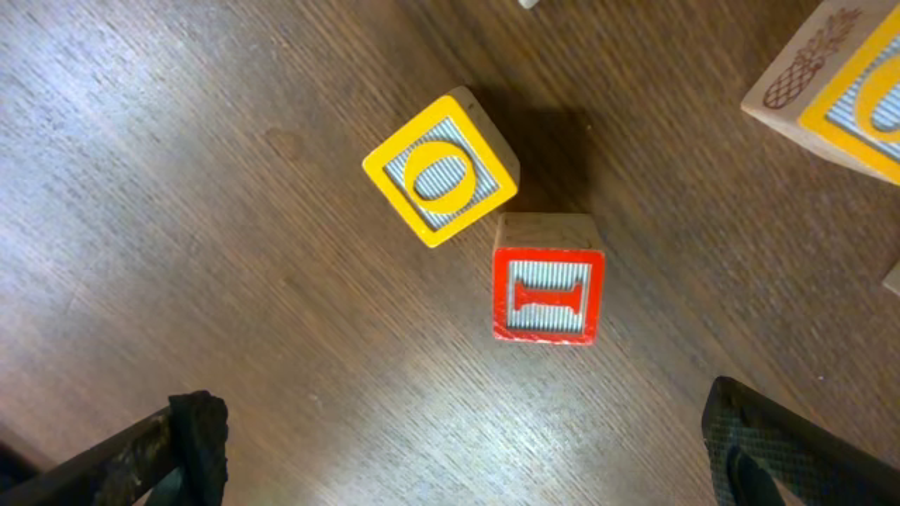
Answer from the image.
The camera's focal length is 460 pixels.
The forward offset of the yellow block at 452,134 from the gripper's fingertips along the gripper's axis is 1.8 inches.
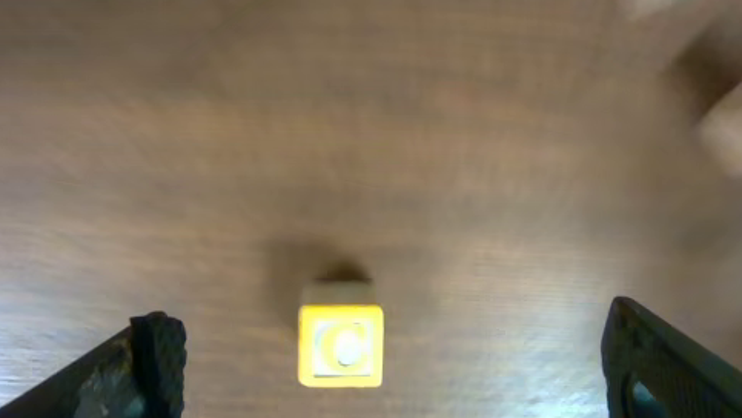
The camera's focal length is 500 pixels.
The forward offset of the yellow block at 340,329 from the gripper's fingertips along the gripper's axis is 2.4 inches.
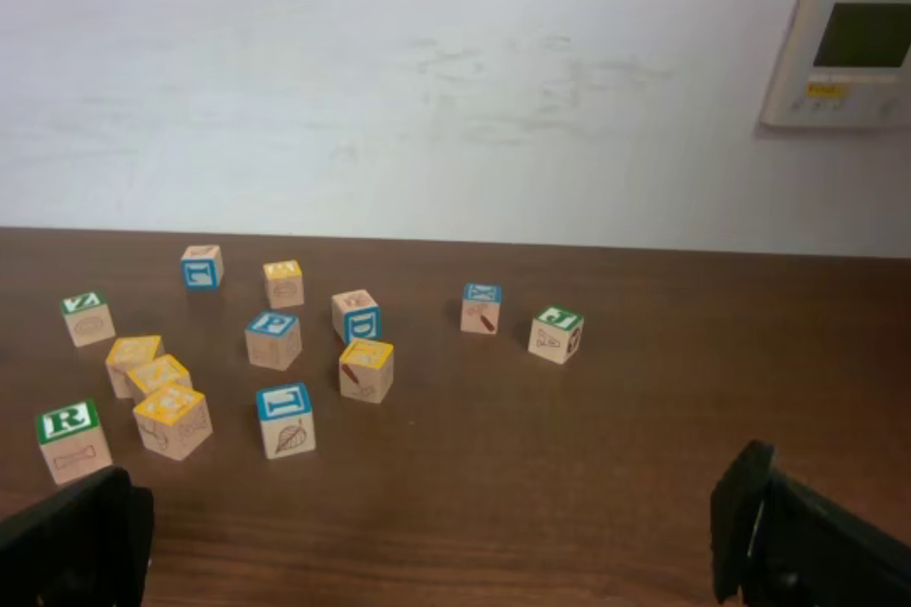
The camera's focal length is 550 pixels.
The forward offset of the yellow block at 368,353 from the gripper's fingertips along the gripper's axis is 10.0 inches.
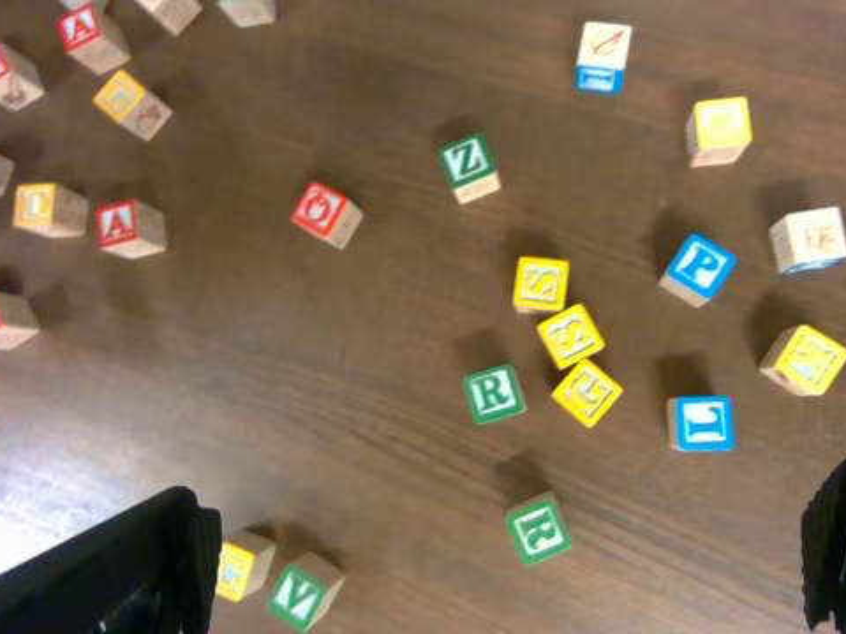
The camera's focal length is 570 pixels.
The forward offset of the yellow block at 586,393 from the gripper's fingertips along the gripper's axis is 8.6 inches.
